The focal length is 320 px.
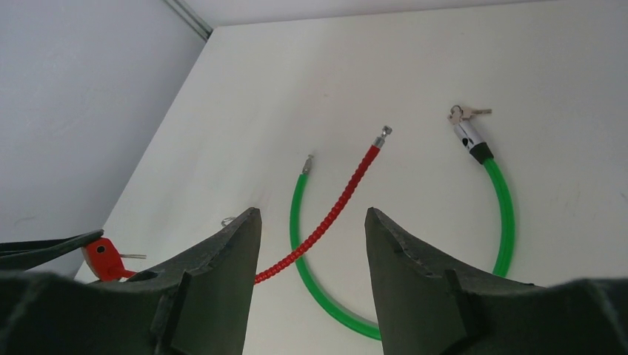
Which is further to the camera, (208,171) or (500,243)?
(208,171)

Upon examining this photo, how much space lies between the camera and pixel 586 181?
325mm

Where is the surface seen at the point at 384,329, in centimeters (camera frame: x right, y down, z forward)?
(2.4, 5.3, 11.1)

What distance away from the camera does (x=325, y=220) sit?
434 mm

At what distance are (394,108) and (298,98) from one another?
0.622 feet

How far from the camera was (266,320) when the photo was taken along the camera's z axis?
1.442 ft

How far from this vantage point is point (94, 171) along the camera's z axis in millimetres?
752

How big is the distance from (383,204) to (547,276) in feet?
0.619

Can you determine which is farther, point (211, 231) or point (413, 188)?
point (211, 231)

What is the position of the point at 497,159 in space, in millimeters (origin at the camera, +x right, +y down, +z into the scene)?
(214, -22, 376)

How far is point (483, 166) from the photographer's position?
0.380 meters

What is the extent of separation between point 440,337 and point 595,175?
0.370 meters

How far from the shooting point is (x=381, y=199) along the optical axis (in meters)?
0.427

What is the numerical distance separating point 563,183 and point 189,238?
1.822 feet

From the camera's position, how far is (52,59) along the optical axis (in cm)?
64.7

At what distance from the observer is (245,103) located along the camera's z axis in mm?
652

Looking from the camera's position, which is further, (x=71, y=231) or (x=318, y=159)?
(x=71, y=231)

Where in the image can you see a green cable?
[505, 215]
